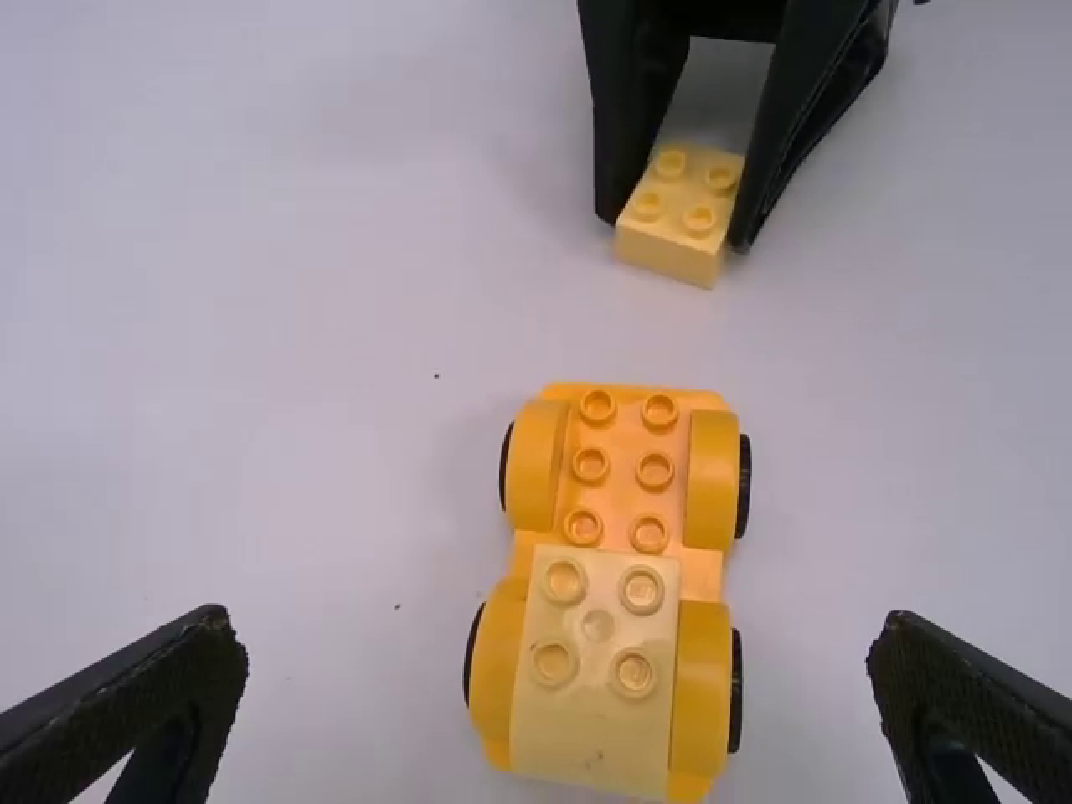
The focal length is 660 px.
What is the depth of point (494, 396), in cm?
20.2
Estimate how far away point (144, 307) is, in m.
0.239
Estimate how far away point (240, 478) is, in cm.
20.4
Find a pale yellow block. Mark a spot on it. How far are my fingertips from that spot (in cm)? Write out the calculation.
Where the fingertips would meet: pixel (553, 645), depth ≈ 9.5 cm
Pale yellow block: pixel (593, 687), depth ≈ 12.8 cm
Ahead = object depth - fingertip depth = 12.8 - 9.5 = 3.3 cm
Right of the fingertips ≈ 0.8 cm
Down from the fingertips ≈ 2.0 cm
Distance = sqrt(ahead^2 + right^2 + down^2) = sqrt(3.3^2 + 0.8^2 + 2.0^2) = 3.9 cm
